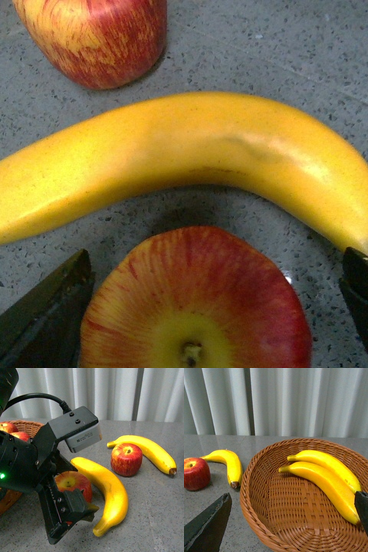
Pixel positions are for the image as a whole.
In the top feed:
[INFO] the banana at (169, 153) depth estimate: 12.1 centimetres
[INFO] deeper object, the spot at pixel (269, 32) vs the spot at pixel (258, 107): the spot at pixel (269, 32)
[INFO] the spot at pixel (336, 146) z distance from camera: 11.7 centimetres
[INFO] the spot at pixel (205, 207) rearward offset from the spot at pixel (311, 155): 3.4 centimetres
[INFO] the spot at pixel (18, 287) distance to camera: 14.8 centimetres
